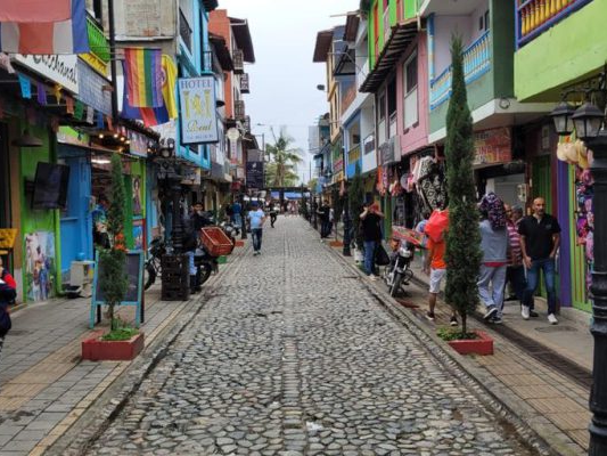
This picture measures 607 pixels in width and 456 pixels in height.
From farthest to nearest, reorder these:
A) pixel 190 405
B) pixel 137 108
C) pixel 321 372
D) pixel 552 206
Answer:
pixel 137 108 → pixel 552 206 → pixel 321 372 → pixel 190 405

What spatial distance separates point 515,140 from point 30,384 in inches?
346

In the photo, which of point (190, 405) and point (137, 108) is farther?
point (137, 108)

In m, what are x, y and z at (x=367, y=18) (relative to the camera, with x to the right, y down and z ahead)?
(2.46, -8.07, 25.88)

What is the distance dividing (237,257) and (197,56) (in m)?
10.2

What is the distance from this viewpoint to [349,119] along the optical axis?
3280 cm

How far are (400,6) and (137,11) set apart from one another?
27.9ft

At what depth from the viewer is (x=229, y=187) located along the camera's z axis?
1794 inches

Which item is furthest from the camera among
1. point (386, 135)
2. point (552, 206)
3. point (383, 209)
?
point (383, 209)

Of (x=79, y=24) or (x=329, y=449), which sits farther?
(x=79, y=24)

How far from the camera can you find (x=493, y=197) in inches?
377

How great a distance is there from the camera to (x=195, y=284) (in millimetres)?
13515

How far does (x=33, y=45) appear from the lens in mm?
8100

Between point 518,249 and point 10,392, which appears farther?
point 518,249

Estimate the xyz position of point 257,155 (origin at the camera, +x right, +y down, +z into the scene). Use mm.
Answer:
(-4040, -6413, 59314)

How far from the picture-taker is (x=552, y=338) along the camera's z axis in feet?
28.4

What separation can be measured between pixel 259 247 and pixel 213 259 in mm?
7965

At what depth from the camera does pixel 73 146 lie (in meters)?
13.3

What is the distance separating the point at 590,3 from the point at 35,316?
342 inches

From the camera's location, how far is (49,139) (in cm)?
1223

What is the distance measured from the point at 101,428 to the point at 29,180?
23.1 ft

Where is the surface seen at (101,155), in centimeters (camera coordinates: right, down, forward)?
(-470, -169, 1557)

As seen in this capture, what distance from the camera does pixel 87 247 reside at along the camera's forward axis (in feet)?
46.6
